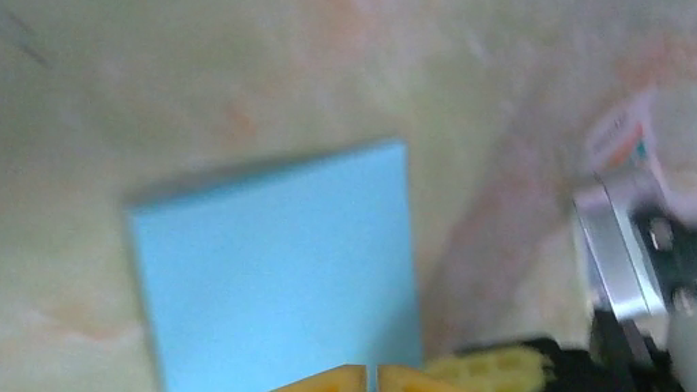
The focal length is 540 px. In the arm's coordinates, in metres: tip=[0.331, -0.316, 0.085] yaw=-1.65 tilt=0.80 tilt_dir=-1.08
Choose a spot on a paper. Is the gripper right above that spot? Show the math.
Paper: pixel (278, 272)
Spot straight below the gripper: (205, 274)
Error right in the picture ~ 0.023 m
Error up in the picture ~ -0.003 m
Picture right, in the arm's axes = (cos(yaw), sin(yaw)) = (cos(-1.65), sin(-1.65)) = (-0.079, -0.997)
Picture up, in the arm's axes = (-sin(yaw), cos(yaw)) = (0.997, -0.079)
Move = error right * picture right + error up * picture up = 0.023 * (-0.079, -0.997) + (-0.003) * (0.997, -0.079) = (-0.005, -0.023) m
New position = tip + move = (0.331, -0.316) + (-0.005, -0.023) = (0.326, -0.339) m
Distance to move = sqrt((-0.005)**2 + (-0.023)**2) = 0.024 m
Lined up (within 0.02 m)? 0.024 >= 0.02, so no
